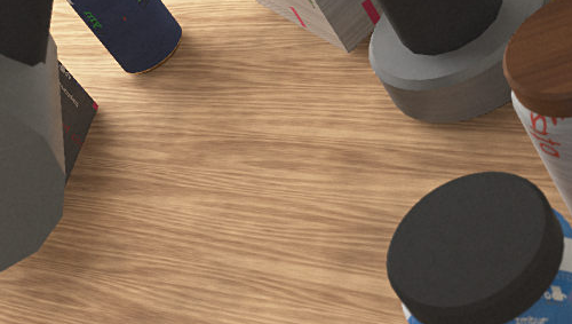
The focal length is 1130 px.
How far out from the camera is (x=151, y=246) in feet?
2.25

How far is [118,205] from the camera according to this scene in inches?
28.86

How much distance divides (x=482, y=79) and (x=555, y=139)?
134 millimetres

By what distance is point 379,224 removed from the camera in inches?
23.71

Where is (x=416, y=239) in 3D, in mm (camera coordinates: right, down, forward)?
(45, 27, 384)

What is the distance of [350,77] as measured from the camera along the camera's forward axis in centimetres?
70.0

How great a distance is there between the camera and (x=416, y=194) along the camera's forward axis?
1.979 ft

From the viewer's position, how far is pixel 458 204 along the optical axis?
385 mm

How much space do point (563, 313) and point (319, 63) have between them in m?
0.39

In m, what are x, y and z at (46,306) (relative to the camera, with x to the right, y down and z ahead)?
(-0.148, 0.089, 0.700)

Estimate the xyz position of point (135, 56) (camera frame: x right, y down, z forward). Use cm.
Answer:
(-10.8, -7.5, 81.0)

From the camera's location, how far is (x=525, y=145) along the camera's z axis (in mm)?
587

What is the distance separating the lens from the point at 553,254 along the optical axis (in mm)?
359

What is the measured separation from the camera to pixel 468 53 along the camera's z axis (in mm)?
603
